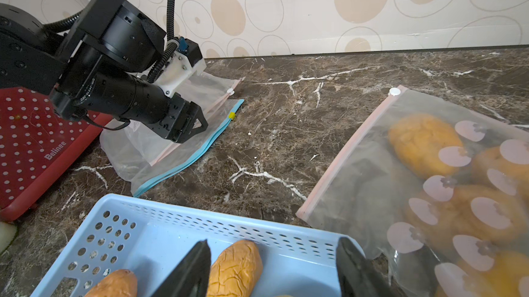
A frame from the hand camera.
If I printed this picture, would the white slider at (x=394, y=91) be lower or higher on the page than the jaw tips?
higher
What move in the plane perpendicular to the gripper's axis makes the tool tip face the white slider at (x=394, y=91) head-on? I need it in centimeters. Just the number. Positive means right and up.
(18.9, 0.0)
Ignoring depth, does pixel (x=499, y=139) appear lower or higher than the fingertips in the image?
higher
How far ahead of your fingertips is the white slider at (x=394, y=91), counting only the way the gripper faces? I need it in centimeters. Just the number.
25.3
